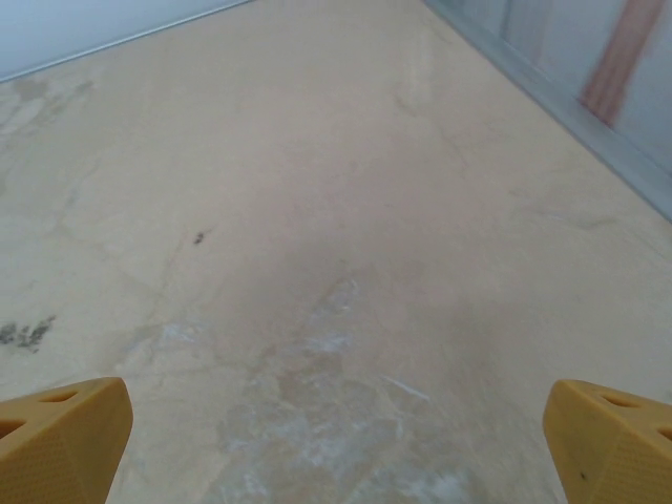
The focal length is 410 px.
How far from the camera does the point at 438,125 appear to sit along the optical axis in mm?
256

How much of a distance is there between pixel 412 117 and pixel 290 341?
162mm

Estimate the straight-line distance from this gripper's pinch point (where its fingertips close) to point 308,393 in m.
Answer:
0.087

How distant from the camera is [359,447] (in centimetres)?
16.1

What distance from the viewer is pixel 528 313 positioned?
0.597 ft

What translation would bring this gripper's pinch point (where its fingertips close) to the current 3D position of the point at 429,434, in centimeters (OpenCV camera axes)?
(3.7, 3.8, 6.6)

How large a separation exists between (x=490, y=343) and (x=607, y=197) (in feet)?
0.341

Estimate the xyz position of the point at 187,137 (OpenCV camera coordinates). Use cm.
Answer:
(-10.0, -7.7, 28.2)

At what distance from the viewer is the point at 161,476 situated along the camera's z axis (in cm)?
16.5

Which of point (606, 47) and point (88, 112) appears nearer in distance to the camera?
point (606, 47)

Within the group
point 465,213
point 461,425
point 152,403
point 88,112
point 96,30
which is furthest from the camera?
point 96,30

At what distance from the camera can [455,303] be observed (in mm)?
189

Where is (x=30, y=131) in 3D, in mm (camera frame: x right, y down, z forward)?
(-229, -89, 311)

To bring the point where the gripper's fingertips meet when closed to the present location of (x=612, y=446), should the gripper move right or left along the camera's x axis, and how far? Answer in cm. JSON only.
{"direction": "right", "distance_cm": 4.8}

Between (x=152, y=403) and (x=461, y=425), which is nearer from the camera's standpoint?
(x=461, y=425)

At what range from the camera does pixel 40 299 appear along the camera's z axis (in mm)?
222

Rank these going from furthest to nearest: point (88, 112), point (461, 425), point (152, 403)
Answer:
point (88, 112), point (152, 403), point (461, 425)

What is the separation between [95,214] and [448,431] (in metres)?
0.231

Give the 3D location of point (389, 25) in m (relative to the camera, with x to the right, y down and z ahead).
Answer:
(0.044, -0.177, 0.326)

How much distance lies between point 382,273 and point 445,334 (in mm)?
42

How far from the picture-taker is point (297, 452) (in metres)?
0.163

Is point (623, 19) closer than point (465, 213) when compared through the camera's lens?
No

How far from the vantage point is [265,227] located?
229mm

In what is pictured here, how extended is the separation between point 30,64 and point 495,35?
453 mm

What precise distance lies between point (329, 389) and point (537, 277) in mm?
108

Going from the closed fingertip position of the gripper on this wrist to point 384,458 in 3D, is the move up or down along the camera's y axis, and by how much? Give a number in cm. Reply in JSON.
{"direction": "down", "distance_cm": 4.6}

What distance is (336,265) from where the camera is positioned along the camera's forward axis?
20.9 centimetres
